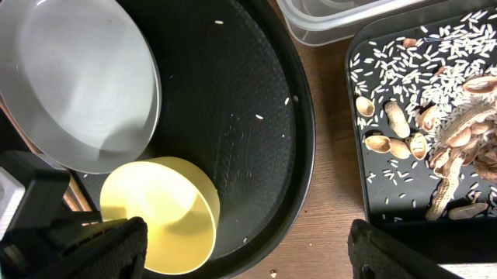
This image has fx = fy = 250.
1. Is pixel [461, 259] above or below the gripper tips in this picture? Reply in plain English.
In the picture, pixel [461, 259] is below the gripper tips.
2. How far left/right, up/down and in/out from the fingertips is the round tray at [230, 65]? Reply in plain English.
The fingertips will meet the round tray after a gripper-frame move of 0.6 inches to the left, 1.5 inches up and 6.2 inches forward.
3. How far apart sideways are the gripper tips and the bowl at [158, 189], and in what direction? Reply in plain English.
To line the gripper up with the bowl at [158, 189], it needs to move 3.8 inches to the left.
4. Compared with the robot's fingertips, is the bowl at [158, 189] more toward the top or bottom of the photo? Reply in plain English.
The bowl at [158, 189] is closer to the top edge than the robot's fingertips.
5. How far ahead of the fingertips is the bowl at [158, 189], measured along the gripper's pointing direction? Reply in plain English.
For the fingertips to be even with the bowl at [158, 189], the arm must advance 6.1 inches.
